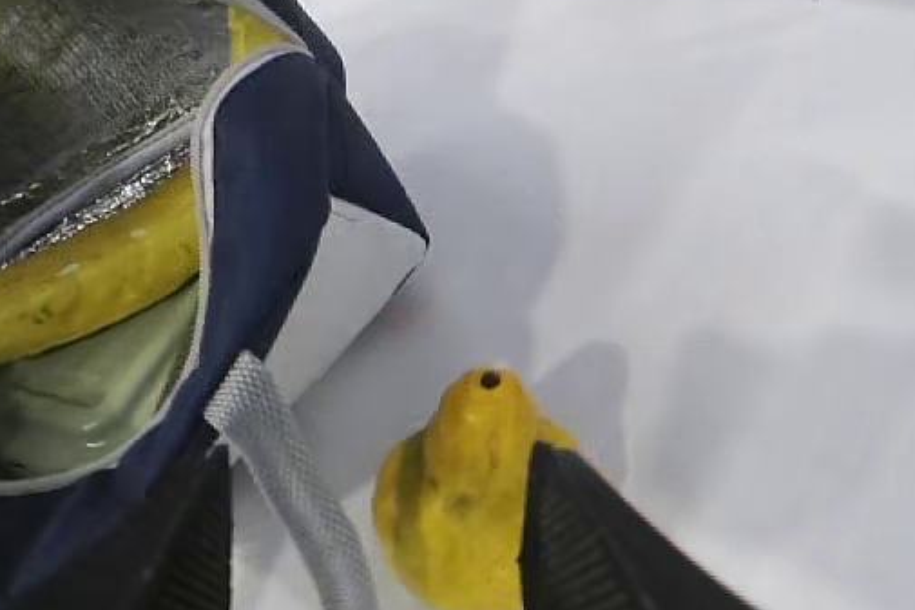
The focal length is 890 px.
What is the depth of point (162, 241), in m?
0.35
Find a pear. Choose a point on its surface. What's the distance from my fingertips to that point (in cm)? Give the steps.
Where the fingertips would meet: at (372, 505), depth: about 12.1 cm
Pear: at (464, 498), depth: about 27.0 cm
Forward = object depth - fingertip depth = 27.0 - 12.1 = 14.9 cm
Right of the fingertips: about 2.7 cm
Down from the fingertips: about 2.9 cm
Straight-line distance = sqrt(forward^2 + right^2 + down^2) = sqrt(14.9^2 + 2.7^2 + 2.9^2) = 15.4 cm
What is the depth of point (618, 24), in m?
0.49
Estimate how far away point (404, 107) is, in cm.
51.0
